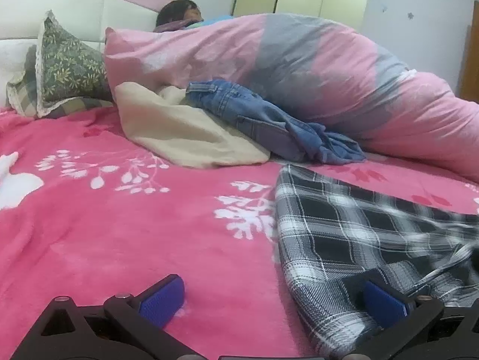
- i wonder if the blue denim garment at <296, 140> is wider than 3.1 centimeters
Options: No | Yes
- Yes
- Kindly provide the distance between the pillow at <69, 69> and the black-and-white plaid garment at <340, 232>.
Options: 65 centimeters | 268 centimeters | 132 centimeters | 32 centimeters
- 65 centimeters
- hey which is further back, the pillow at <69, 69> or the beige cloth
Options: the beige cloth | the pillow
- the pillow
